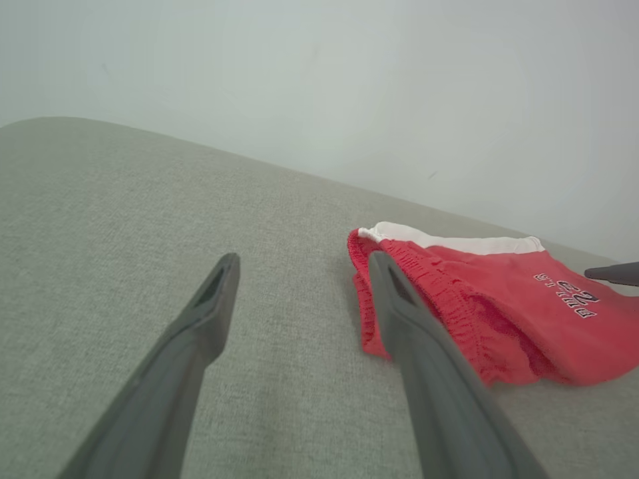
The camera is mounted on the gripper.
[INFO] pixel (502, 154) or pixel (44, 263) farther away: Pixel (502, 154).
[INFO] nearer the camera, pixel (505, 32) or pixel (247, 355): Pixel (247, 355).
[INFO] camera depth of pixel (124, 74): 19.9 inches.
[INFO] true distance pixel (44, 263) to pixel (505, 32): 25.1 inches.
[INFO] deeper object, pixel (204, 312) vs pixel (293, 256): Pixel (293, 256).
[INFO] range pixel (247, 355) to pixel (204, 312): 4.7 inches.
